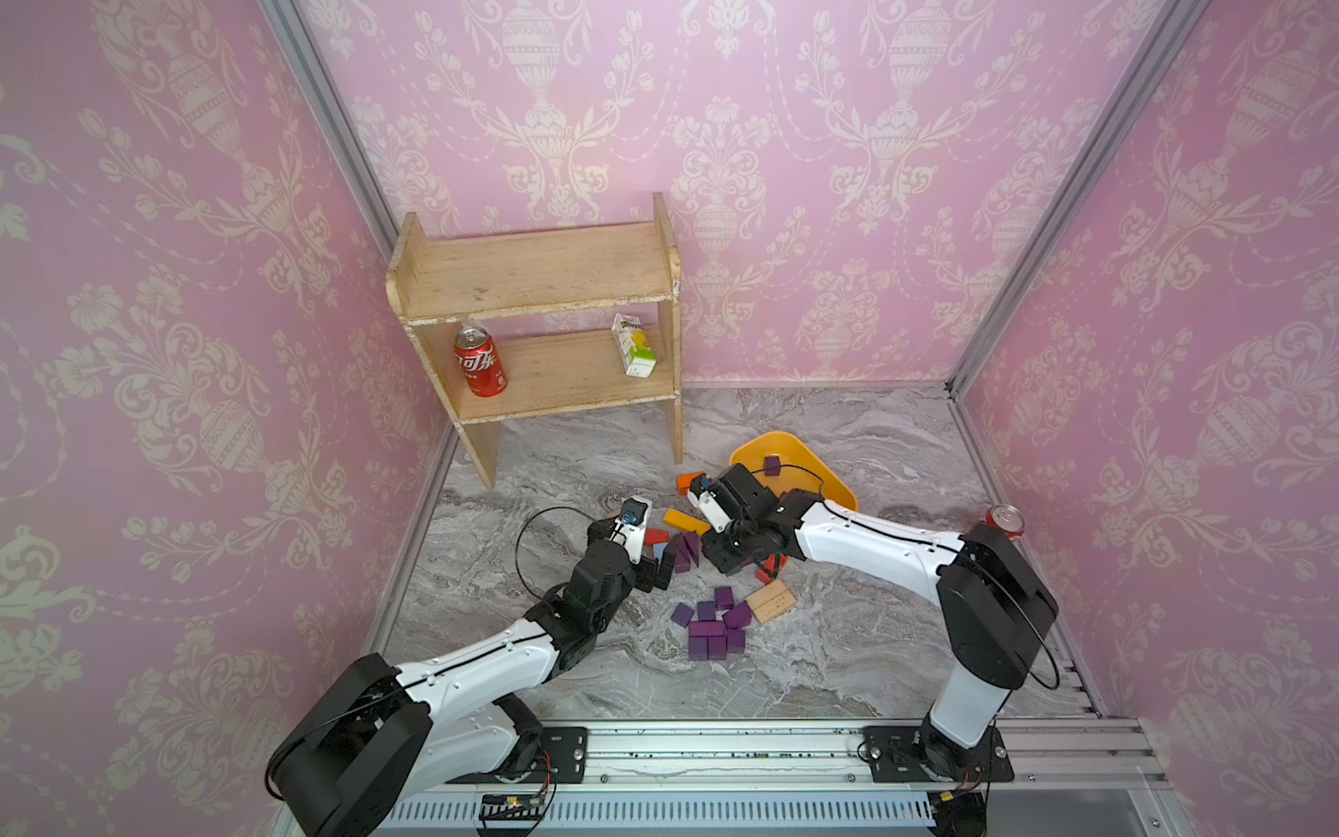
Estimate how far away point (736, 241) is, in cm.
97.5
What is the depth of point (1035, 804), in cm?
72.9
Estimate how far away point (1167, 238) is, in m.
0.739
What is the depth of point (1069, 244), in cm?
91.9
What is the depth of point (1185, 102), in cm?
71.1
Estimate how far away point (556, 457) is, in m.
1.096
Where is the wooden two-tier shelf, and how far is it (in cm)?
(548, 373), 95.9 cm
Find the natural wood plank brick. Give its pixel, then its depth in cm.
(768, 603), 88.3 cm
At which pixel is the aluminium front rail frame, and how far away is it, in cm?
(643, 781), 74.1 cm
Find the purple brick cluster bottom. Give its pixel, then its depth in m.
(716, 632), 0.856 m
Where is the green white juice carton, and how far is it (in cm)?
(633, 344), 92.4 cm
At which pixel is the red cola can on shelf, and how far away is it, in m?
(475, 354), 0.840 m
